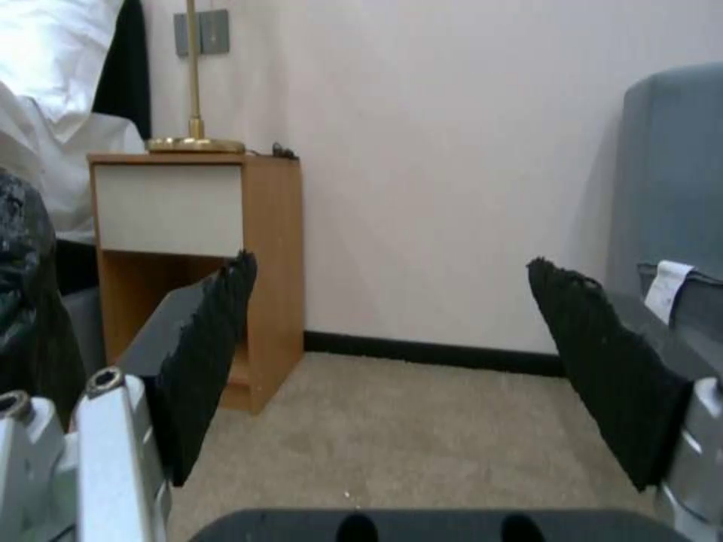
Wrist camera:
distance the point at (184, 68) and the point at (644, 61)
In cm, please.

125.0 centimeters.

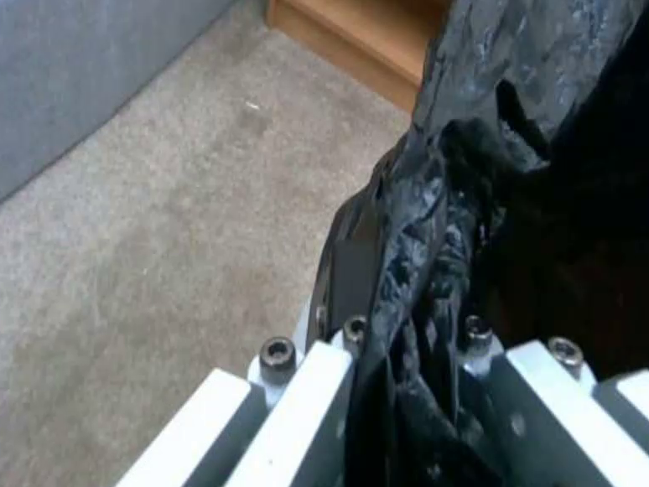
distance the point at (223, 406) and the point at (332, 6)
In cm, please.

81.0 centimeters.

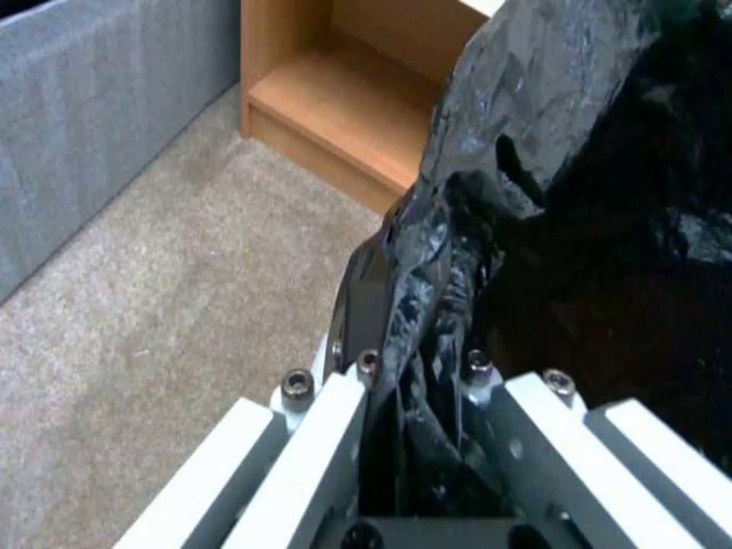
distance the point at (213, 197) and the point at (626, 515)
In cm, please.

57.9 centimeters.

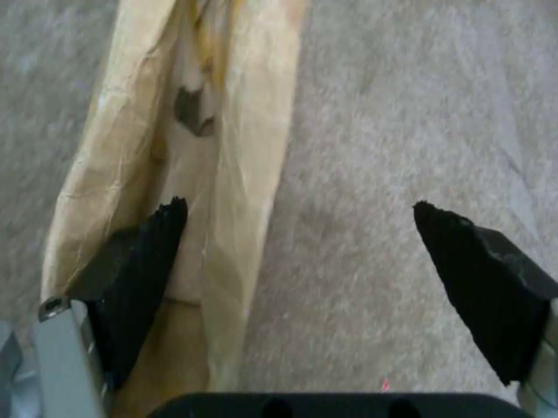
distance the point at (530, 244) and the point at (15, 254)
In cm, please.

44.4 centimeters.

